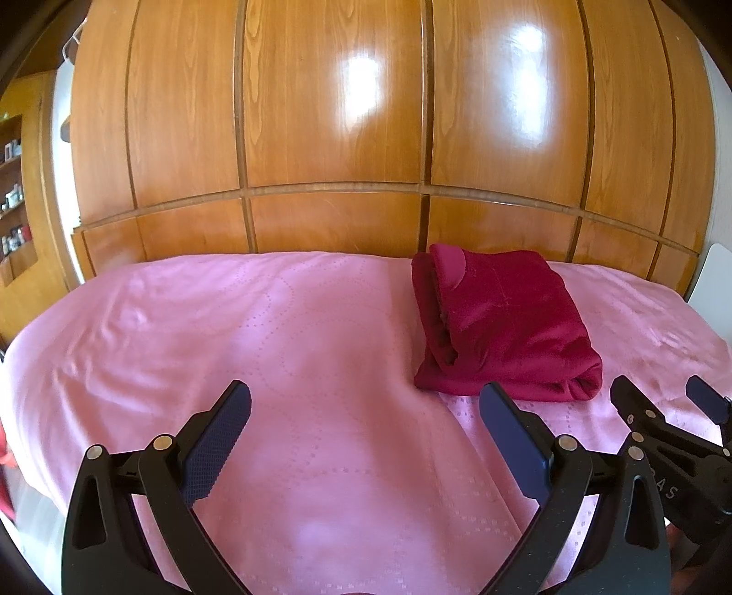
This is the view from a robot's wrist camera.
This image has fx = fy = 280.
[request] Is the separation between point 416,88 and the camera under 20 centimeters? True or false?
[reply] False
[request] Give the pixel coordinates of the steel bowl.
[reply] The camera can't see the steel bowl from here.
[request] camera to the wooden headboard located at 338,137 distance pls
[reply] Around 47.1 centimeters
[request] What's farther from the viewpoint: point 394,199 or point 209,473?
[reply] Point 394,199
